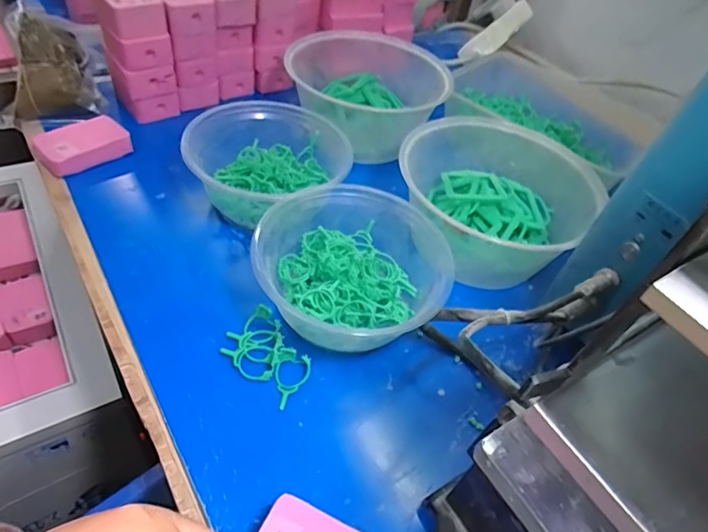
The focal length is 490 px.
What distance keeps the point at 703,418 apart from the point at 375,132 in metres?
0.390

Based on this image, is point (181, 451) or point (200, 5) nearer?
point (181, 451)

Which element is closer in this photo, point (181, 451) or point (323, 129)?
point (181, 451)

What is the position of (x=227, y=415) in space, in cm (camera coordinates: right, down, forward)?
(-7.8, 9.2, 30.1)

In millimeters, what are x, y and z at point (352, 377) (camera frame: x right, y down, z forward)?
(-1, 77, 335)

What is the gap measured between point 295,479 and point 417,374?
110 millimetres

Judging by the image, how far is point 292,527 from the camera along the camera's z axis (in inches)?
9.41

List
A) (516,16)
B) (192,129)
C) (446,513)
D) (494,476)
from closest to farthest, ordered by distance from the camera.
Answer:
(494,476)
(446,513)
(192,129)
(516,16)

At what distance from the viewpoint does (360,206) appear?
0.379 meters

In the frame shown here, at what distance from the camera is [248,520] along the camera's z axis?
0.262 metres

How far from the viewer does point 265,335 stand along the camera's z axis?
33.6cm

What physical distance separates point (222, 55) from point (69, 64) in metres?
0.144

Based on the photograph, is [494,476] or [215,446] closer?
[494,476]

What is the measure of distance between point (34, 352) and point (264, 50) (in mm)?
405

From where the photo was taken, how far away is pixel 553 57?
815 mm

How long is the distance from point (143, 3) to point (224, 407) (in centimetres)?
36.2

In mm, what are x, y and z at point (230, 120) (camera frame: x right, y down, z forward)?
(-110, -130, 436)

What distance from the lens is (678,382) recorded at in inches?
7.02

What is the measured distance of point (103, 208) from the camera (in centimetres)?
40.7

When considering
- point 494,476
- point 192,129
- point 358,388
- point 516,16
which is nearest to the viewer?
point 494,476

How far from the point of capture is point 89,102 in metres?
0.460

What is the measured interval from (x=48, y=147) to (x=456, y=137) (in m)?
0.360

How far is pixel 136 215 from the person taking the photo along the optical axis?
407mm
